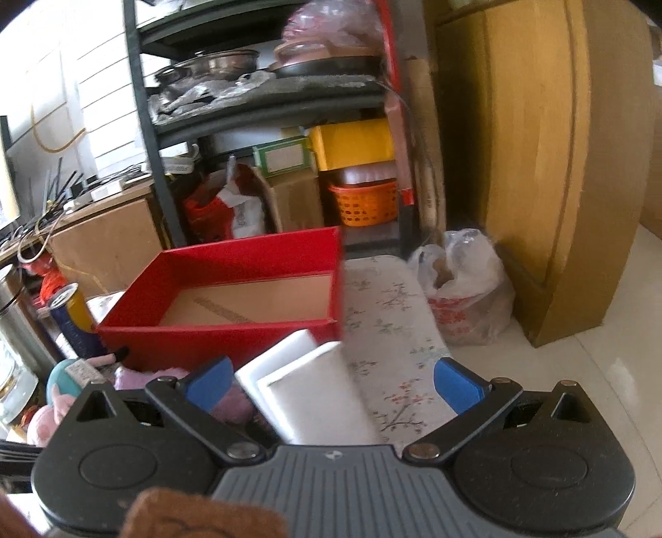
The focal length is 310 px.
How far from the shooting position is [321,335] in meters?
0.260

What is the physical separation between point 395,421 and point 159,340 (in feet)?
0.799

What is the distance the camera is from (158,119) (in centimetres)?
51.4

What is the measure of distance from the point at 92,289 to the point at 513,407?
3.346 feet

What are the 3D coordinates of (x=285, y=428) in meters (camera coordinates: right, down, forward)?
(-0.030, 0.089, 0.181)

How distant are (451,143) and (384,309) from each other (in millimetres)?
759

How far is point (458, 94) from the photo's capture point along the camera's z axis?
715 millimetres

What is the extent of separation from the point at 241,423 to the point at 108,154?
109.7 cm

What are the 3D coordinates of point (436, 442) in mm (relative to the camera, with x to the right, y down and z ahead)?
(23, 34, 59)

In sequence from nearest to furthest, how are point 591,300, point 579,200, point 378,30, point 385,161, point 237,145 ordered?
point 579,200, point 378,30, point 591,300, point 385,161, point 237,145

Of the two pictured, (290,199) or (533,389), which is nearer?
(533,389)

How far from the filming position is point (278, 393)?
0.177 meters

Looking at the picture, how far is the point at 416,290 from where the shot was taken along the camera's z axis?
38.2 cm

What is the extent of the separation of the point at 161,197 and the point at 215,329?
1.736 ft

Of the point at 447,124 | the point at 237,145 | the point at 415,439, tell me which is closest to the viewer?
the point at 415,439

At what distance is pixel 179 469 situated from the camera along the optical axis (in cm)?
4.5

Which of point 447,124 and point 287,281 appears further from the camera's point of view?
point 447,124

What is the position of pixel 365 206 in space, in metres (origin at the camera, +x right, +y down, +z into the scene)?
(0.087, -0.218, 0.807)

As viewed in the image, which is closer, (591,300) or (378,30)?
(378,30)

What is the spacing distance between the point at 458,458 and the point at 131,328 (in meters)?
0.331

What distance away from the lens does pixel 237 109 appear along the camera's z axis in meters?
0.547

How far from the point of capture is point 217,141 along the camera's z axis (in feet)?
3.040

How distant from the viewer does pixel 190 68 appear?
0.475 m
